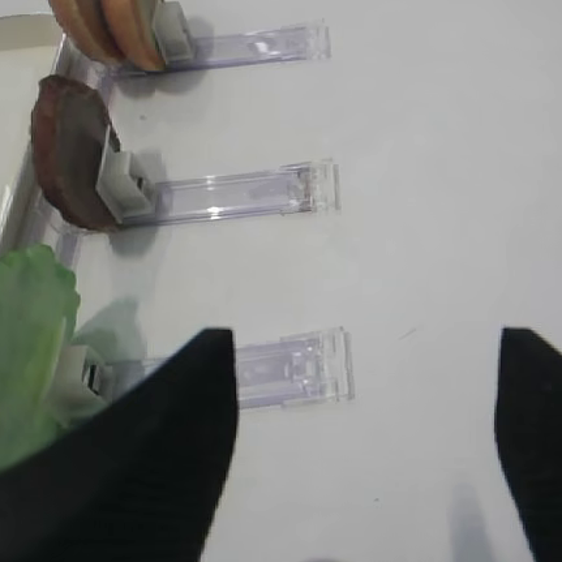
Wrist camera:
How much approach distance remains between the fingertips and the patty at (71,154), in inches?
9.3 inches
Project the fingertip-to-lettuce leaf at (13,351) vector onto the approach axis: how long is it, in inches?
5.4 inches
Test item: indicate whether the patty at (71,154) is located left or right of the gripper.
left
